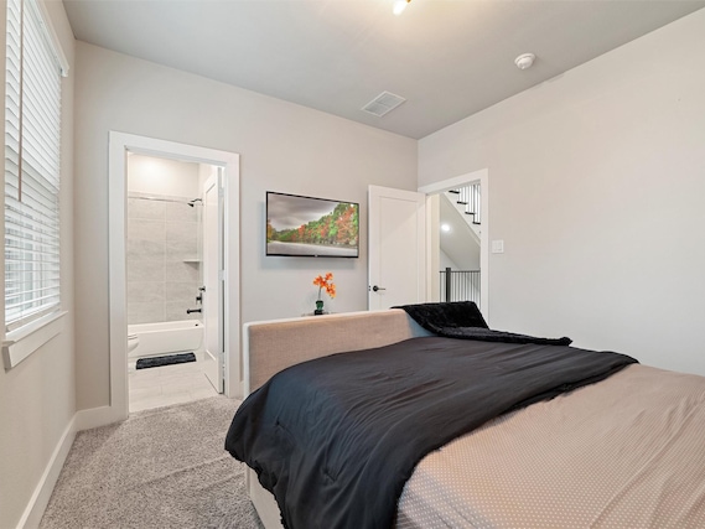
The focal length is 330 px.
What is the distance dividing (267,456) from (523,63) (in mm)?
3017

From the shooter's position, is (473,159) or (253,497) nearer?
(253,497)

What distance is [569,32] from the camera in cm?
216

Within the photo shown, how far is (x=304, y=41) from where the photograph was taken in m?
2.33

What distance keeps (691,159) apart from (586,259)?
2.83 feet

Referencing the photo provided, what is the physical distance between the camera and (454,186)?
141 inches

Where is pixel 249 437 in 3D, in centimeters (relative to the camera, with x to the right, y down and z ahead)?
(-40, 68, 132)

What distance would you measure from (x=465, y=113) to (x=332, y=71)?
1.47m

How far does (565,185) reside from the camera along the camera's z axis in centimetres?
262

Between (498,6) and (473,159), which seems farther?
(473,159)

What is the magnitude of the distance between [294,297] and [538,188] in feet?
7.99

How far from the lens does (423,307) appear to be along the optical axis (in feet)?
6.89

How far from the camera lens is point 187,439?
2.20 meters

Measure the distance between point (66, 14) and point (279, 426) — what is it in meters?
2.80

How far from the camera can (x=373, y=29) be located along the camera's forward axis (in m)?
2.18

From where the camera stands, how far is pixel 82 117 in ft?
7.93

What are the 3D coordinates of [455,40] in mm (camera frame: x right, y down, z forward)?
(717, -1553, 2257)

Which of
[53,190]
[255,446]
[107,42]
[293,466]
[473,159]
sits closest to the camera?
[293,466]

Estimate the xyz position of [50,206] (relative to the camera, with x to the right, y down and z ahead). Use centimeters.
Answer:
(-162, -31, 185)

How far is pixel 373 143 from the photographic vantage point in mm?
3745

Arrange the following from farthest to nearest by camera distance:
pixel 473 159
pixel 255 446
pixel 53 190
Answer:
pixel 473 159 → pixel 53 190 → pixel 255 446

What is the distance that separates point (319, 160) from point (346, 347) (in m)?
2.27

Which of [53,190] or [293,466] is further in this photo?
[53,190]
